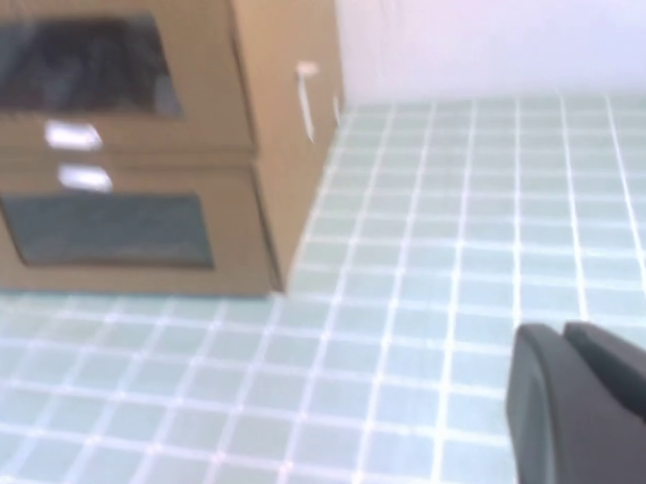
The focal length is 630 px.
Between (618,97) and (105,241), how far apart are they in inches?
23.60

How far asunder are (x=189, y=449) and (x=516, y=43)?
0.570 metres

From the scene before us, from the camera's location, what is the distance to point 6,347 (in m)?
0.535

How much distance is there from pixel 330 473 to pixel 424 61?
52.4cm

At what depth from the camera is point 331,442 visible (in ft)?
1.397

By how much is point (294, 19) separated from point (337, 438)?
0.343m

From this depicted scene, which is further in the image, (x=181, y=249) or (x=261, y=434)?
(x=181, y=249)

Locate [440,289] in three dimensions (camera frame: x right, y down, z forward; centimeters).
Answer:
(10.0, 4.0, 53.6)

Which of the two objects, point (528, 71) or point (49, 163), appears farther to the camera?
point (528, 71)

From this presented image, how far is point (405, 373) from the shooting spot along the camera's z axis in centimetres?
46.7

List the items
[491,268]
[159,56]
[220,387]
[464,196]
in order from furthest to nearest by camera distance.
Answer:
[464,196], [491,268], [220,387], [159,56]

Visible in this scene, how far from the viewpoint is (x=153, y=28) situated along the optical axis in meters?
0.407

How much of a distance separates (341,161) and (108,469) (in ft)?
1.379

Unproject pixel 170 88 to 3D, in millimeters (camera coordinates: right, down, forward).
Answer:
(-103, -105, 431)

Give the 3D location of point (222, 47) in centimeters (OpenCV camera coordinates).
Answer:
(-6.4, -12.5, 40.9)

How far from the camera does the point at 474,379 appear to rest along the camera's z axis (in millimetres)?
457

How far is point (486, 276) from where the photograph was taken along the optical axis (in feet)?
1.780

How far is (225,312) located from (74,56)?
23.3 centimetres

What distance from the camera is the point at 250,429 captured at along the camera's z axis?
0.442 metres

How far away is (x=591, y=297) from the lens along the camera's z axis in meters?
0.510

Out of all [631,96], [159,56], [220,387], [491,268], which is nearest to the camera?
[159,56]

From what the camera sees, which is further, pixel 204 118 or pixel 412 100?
pixel 412 100

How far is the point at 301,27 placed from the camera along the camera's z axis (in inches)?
22.32
